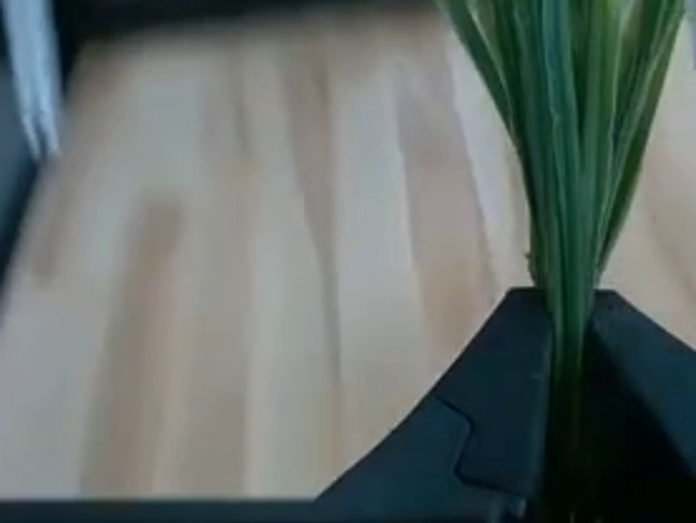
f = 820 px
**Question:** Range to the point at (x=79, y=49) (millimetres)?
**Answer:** Around 666 millimetres.

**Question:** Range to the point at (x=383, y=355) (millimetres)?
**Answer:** Around 429 millimetres.

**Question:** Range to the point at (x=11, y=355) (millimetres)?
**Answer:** Around 474 millimetres.

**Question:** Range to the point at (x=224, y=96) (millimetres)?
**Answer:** Around 602 millimetres.

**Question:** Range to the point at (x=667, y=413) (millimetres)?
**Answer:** Around 69 millimetres.

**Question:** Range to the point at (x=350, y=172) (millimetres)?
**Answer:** Around 526 millimetres.

